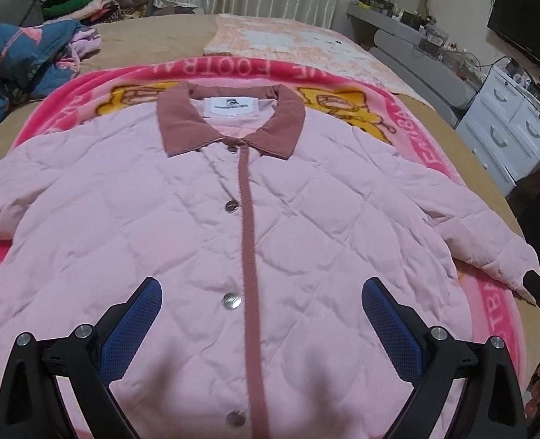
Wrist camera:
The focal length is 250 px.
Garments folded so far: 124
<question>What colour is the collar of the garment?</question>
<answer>Brownish mauve.</answer>
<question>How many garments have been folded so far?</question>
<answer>So far, 124 garments have been folded.</answer>
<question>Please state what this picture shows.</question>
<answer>The picture shows a pale pink, collared garment laid flat on a colourful patterned fabric, with black gripper parts visible in the foreground.</answer>
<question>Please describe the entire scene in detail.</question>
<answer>A pale pink garment with a darker collar and a buttoned front lies spread out on a bright pink and yellow patterned fabric. Black gripper parts extend into the view from the lower corners. In the background, there are other folded or crumpled fabrics on the left and grey furniture or equipment with cables on the right.</answer>
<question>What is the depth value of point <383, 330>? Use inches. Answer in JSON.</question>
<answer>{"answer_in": 3.3}</answer>
